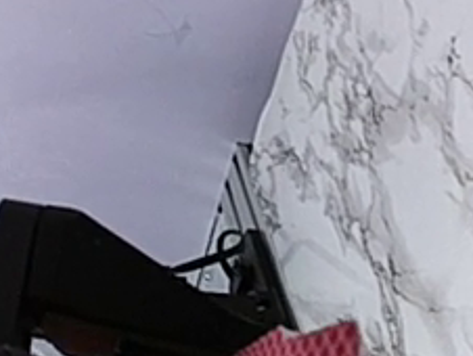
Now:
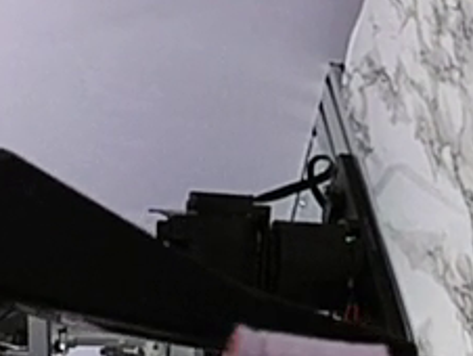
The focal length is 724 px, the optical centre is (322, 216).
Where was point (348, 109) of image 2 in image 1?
[256, 187]
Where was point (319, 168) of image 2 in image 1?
[229, 242]
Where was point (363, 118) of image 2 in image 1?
[271, 195]
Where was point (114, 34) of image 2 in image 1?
[33, 107]
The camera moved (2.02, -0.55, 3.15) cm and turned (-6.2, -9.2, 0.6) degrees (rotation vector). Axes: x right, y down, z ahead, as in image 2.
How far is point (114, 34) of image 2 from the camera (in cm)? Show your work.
In image 1: (33, 107)
Lens distortion: too large to triangulate
Estimated depth ≈ 61.4 cm
